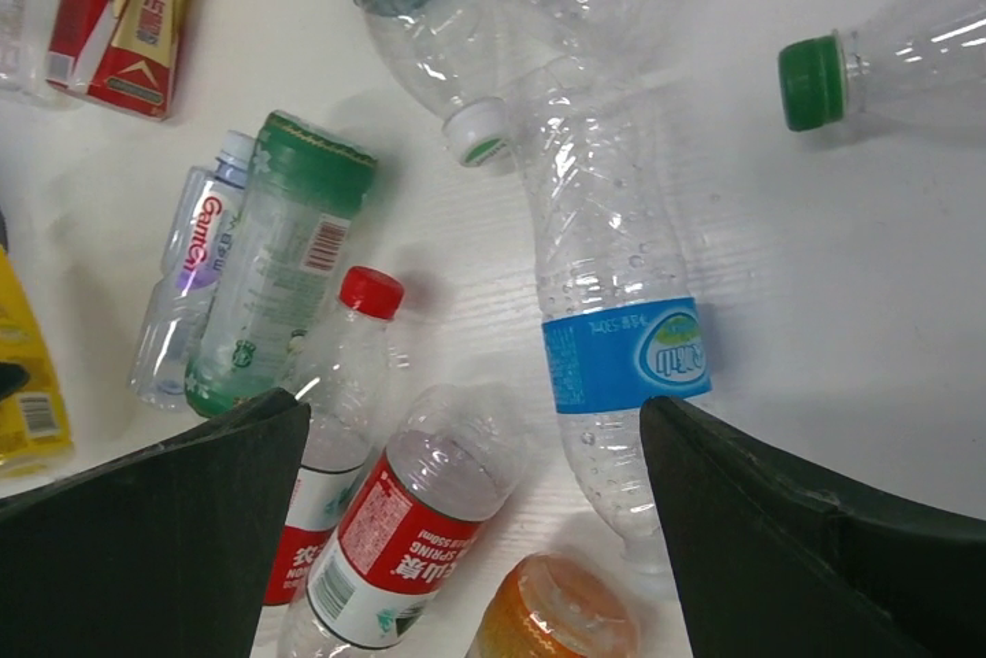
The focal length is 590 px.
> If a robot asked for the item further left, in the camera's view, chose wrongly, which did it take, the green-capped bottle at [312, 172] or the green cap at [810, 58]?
the green cap
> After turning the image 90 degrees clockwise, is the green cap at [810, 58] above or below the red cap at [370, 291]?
below
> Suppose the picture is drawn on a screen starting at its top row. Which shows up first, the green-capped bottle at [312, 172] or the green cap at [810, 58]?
the green cap
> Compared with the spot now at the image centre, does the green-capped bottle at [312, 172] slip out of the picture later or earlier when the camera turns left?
later
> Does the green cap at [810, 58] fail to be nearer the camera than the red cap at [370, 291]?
no
